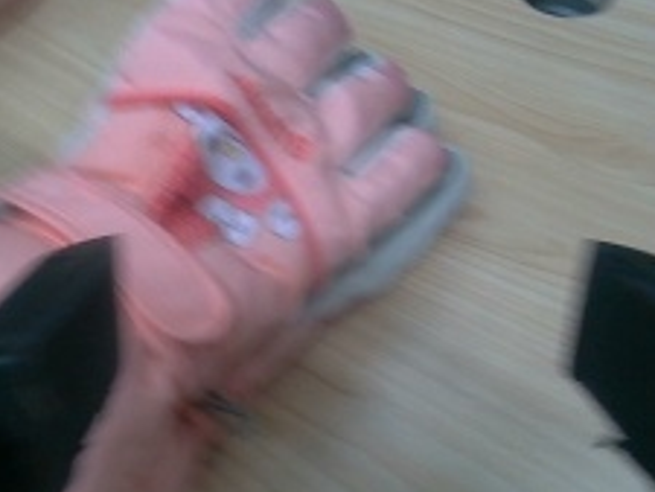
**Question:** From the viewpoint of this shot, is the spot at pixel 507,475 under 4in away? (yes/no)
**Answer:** no

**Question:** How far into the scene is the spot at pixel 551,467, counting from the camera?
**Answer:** 8.1in

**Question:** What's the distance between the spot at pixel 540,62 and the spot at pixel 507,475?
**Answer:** 8.1in

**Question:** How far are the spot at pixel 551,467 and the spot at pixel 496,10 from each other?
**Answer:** 9.5in

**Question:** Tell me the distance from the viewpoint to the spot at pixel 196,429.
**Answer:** 7.4in

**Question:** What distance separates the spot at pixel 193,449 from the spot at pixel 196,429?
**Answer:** 0.3in

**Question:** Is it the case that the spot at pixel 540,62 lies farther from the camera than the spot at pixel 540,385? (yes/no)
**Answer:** yes

